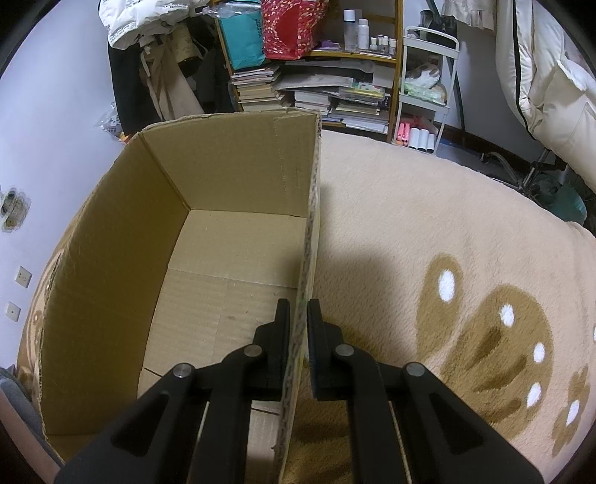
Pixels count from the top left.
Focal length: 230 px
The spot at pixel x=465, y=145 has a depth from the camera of 88.4 cm.
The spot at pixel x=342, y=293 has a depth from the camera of 18.1 cm.
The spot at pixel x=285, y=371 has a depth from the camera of 6.8 cm.
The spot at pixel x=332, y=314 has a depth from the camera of 17.3 cm.
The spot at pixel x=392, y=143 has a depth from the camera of 82.4 cm.
